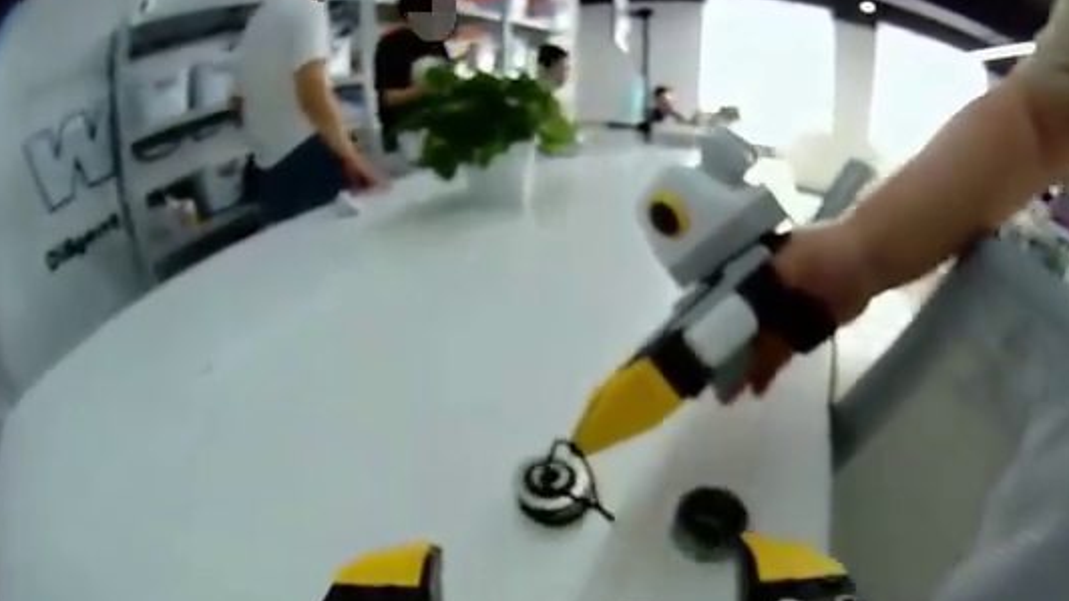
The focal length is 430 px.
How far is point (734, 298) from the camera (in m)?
0.179
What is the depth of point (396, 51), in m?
1.281
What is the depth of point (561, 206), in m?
0.814
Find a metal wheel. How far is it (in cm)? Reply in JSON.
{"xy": [557, 491], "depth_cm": 22.5}
